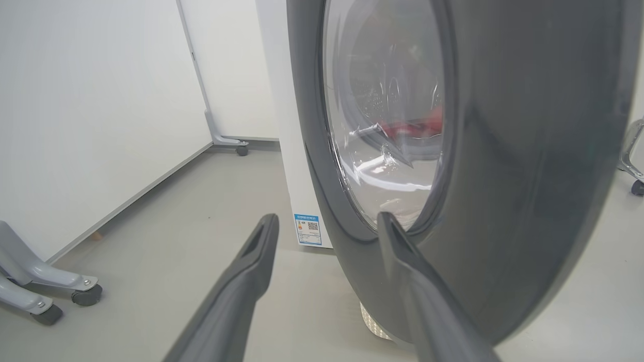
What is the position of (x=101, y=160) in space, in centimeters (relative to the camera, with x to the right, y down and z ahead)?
(-69.2, -6.5, 77.6)

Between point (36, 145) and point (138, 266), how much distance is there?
1.327ft

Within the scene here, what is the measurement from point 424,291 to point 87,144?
989 mm

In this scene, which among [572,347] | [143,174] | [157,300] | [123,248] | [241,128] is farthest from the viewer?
[241,128]

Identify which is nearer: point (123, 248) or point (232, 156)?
point (123, 248)

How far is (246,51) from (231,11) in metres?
0.136

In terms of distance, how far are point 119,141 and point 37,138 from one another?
21.6 centimetres

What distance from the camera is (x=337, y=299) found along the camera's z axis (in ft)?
1.812

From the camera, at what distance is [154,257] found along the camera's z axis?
2.292ft

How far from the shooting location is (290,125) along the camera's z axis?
49.2 centimetres

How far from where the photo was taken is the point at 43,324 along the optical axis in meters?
0.561

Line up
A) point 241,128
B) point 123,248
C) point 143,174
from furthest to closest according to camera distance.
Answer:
point 241,128 → point 143,174 → point 123,248

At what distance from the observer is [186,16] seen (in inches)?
36.41

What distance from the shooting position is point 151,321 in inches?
21.16

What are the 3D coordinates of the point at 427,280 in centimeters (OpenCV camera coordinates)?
(2.9, 2.7, 6.9)

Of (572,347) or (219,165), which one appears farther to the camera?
(219,165)

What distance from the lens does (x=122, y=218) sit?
2.823 ft

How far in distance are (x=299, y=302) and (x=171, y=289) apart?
315 mm

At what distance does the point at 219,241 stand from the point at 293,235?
214mm

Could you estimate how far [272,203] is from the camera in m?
0.864

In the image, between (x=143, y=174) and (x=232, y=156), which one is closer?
(x=143, y=174)

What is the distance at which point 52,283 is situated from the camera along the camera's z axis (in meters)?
0.620

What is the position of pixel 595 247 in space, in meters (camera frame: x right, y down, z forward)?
(0.706, 0.172, 0.627)
